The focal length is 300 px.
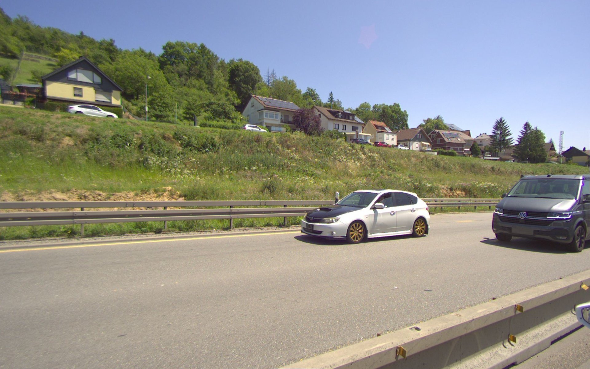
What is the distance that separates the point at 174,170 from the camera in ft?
81.0

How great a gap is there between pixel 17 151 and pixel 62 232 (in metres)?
18.4

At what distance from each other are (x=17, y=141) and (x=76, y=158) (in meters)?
3.56

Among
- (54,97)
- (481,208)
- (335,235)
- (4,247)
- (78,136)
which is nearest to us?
(4,247)

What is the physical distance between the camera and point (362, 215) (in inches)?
326

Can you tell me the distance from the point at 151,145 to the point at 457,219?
2426 cm

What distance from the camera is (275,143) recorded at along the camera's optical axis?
34.2m

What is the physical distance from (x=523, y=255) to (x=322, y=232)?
5.02m

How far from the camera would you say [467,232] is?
33.2 feet

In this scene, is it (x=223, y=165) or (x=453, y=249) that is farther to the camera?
(x=223, y=165)

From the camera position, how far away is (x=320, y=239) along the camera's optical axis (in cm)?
813

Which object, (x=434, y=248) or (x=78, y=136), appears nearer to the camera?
(x=434, y=248)

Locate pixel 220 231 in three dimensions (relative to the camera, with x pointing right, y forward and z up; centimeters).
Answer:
(-226, 891, -127)

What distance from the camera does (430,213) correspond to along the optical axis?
985 cm

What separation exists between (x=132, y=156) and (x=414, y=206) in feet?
74.1

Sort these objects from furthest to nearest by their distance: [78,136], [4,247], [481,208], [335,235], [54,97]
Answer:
[54,97] → [78,136] → [481,208] → [335,235] → [4,247]

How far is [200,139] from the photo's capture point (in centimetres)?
2931

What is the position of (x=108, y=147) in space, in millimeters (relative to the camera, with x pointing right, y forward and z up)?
(-15376, 24564, 3036)

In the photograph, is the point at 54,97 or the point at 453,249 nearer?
the point at 453,249

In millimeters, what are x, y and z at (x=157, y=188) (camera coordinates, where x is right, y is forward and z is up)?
(-6458, 13996, -86)

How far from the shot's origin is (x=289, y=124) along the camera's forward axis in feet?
228

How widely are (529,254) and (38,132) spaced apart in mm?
30643

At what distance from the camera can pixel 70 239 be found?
23.9ft
